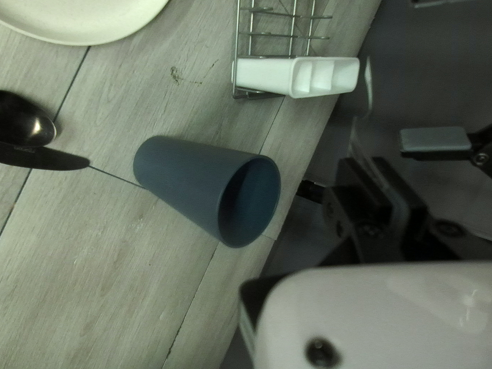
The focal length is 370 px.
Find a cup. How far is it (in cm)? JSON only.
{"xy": [189, 178], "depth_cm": 32.4}
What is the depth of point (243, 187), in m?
0.384
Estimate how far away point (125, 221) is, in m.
0.426
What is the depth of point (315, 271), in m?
0.084
